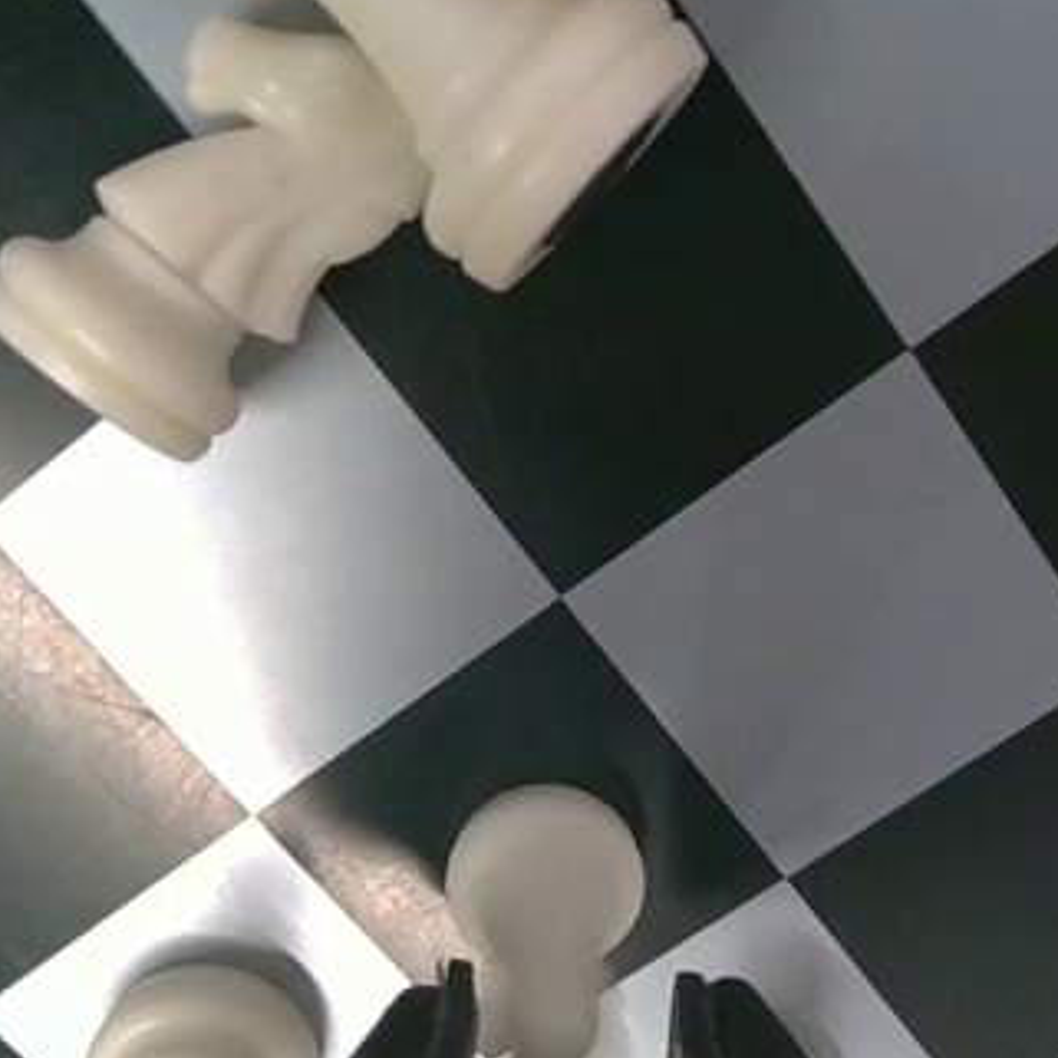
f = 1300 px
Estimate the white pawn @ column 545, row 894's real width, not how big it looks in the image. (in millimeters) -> 13 mm
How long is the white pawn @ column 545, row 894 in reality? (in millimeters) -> 23 mm
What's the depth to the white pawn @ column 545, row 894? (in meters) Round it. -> 0.10 m
